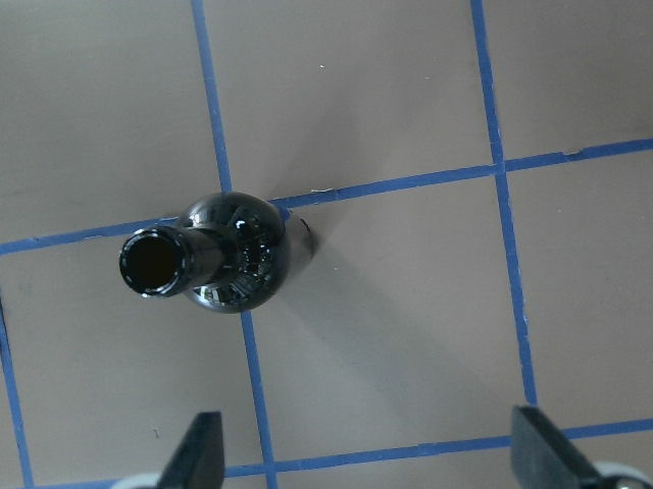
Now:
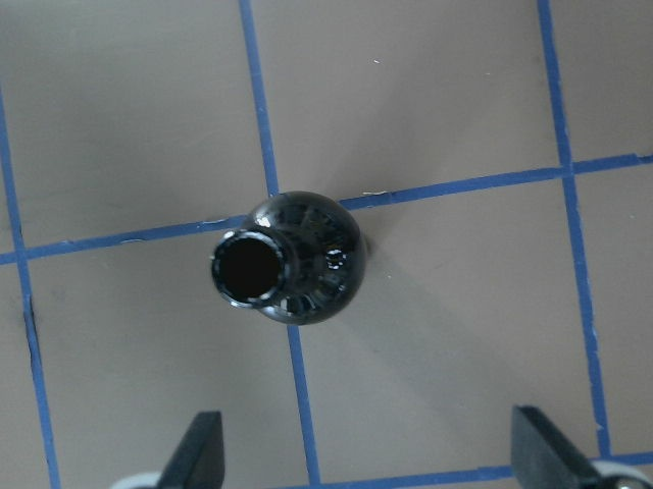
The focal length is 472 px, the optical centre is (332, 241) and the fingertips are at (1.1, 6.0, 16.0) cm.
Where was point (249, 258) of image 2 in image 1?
[156, 255]
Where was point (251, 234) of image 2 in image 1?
[152, 234]
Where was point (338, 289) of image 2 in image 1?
[264, 279]
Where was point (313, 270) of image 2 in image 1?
[236, 263]
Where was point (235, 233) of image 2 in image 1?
[141, 232]
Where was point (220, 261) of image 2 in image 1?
[127, 257]
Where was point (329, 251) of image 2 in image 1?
[251, 246]
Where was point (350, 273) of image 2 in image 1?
[274, 265]
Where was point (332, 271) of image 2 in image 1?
[257, 264]
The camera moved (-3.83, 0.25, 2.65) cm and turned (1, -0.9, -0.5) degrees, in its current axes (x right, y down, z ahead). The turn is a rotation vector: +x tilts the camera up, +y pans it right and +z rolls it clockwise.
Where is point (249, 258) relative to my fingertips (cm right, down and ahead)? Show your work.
In image 1: (156, 255)
Lens distortion: small
With the camera's turn undone = (156, 255) rotated by (-1, 0.9, 0.5) degrees = (164, 262)
Parallax in x = 164 - 249 = -85 px
Pixels from centre = 164 - 332 = -168 px
Depth = (focal length * move right - pixels from centre * move ahead) / parallax = (472 * (-3.83) - (-168) * 2.65) / (-85) = (-1807.76 - (-445.2)) / (-85) = -1362.56 / (-85) = 16.0 cm
Right of the camera = (x - centre x) * depth / focal length = (249 - 332) * 16.0 / 472 = -2.8 cm
Down from the camera = (y - centre y) * depth / focal length = (258 - 241) * 16.0 / 472 = 0.6 cm
Offset = (right, down, depth) - fingertips = (-2.8, 0.6, 16.0) - (1.1, 6.0, 16.0) = (-3.9, -5.4, 0.0) cm
Between the fingers? no
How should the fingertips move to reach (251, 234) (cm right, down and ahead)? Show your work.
In image 1: (152, 234)
Lens distortion: small
With the camera's turn undone = (152, 234) rotated by (-1, 0.9, 0.5) degrees = (160, 241)
Parallax in x = 160 - 251 = -91 px
Pixels from centre = 160 - 332 = -172 px
Depth = (focal length * move right - pixels from centre * move ahead) / parallax = (472 * (-3.83) - (-172) * 2.65) / (-91) = (-1807.76 - (-455.8)) / (-91) = -1351.96 / (-91) = 14.9 cm
Right of the camera = (x - centre x) * depth / focal length = (251 - 332) * 14.9 / 472 = -2.6 cm
Down from the camera = (y - centre y) * depth / focal length = (234 - 241) * 14.9 / 472 = -0.2 cm
Offset = (right, down, depth) - fingertips = (-2.6, -0.2, 14.9) - (1.1, 6.0, 16.0) = (-3.7, -6.2, -1.1) cm
Between the fingers? no
